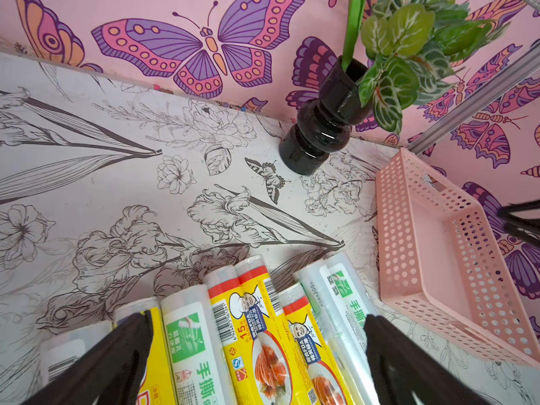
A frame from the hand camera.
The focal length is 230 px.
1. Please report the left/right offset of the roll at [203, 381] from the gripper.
4.8 cm to the left.
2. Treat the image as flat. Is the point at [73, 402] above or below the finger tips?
Below.
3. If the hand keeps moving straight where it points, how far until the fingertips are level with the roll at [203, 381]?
4.5 cm.
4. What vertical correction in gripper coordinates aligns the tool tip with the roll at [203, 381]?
13.1 cm down.
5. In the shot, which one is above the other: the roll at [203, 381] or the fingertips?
The fingertips.
